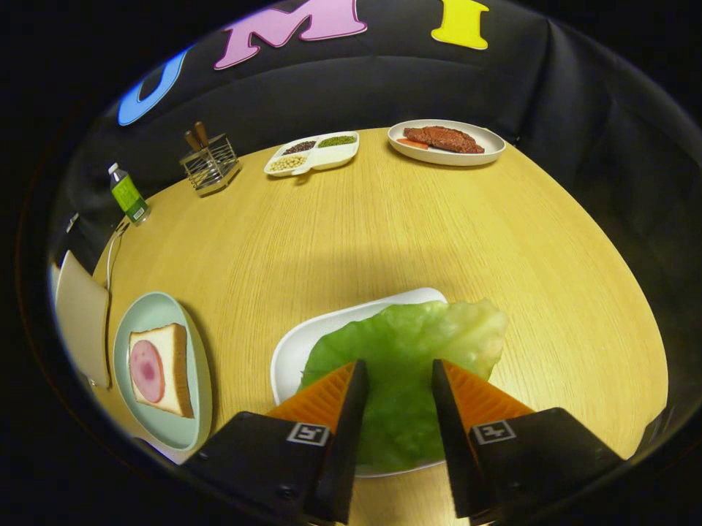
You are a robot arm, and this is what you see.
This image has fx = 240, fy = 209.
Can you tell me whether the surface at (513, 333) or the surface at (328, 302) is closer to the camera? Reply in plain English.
Pretty sure it's the surface at (513, 333).

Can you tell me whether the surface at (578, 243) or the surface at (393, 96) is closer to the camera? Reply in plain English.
Pretty sure it's the surface at (578, 243).

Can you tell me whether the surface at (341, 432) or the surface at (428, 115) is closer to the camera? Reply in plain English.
Pretty sure it's the surface at (341, 432).

